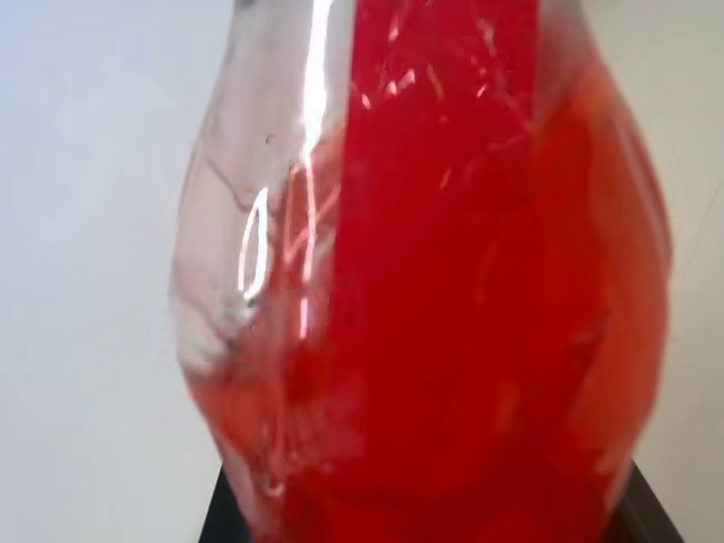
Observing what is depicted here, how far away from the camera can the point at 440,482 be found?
0.076 meters

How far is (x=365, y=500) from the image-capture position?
0.075 metres

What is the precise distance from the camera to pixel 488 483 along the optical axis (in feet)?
0.250
